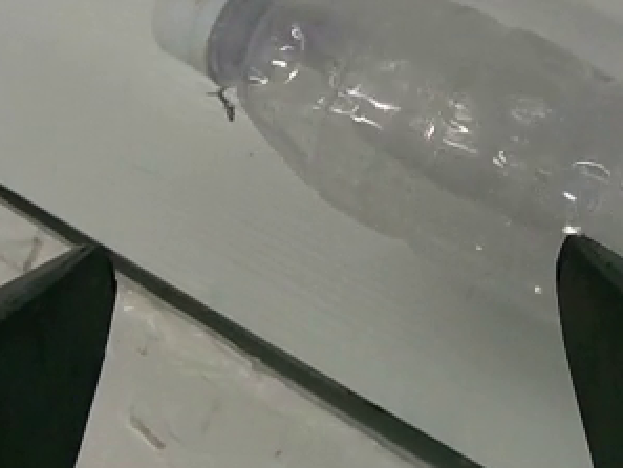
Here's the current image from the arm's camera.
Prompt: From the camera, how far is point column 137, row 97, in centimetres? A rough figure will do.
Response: Its depth is about 29 centimetres.

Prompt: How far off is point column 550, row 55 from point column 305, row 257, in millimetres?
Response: Roughly 106 millimetres.

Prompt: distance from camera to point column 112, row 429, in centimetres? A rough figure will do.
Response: Roughly 34 centimetres.

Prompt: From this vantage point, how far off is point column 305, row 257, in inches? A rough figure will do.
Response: The camera is 11 inches from point column 305, row 257.

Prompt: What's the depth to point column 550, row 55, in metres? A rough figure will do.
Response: Approximately 0.23 metres.

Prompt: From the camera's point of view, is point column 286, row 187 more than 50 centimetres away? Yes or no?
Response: no

